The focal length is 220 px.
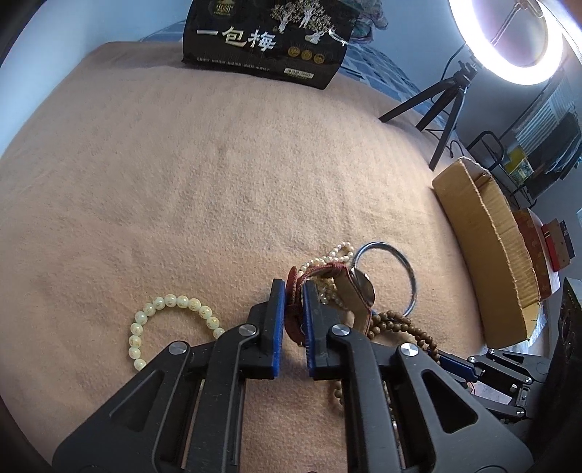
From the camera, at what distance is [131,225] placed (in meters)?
0.125

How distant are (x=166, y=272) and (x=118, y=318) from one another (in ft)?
0.149

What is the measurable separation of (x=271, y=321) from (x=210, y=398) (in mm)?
42

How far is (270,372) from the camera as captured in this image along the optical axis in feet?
0.212

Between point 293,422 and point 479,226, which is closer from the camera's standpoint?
point 293,422

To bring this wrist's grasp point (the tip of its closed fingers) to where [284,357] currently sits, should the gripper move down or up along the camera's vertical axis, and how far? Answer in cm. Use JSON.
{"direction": "down", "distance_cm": 4.3}

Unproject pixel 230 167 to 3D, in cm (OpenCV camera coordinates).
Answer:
(-5.0, -5.1, 17.4)

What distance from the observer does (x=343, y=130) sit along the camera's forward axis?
259mm

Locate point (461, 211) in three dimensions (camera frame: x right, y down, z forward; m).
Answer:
(0.213, -0.022, 0.222)

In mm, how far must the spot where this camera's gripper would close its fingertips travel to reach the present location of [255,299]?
24

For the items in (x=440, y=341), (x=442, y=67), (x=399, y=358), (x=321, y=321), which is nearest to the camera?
(x=399, y=358)

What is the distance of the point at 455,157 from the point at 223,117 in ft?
1.581

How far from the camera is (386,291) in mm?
166

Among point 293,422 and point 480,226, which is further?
point 480,226

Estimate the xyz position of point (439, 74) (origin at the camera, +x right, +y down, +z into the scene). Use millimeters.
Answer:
(1120, -1177, 1112)

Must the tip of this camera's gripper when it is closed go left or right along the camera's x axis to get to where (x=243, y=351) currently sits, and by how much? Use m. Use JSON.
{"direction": "left", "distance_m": 0.017}

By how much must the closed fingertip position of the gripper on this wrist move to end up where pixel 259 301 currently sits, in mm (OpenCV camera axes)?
(-20, 9, 3)

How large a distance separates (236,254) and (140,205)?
3.16 inches

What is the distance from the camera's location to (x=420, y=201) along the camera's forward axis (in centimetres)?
24.4

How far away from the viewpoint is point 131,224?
125mm

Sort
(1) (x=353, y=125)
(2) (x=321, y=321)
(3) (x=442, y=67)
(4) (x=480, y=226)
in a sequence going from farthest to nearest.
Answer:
(3) (x=442, y=67)
(1) (x=353, y=125)
(4) (x=480, y=226)
(2) (x=321, y=321)

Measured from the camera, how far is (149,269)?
4.64 inches

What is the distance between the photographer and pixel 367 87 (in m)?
0.384

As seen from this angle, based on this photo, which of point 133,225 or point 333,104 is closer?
point 133,225

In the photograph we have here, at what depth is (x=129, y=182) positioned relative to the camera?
13.7cm

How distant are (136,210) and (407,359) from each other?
0.174 metres

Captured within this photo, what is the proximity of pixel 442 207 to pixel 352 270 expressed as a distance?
21.6 cm
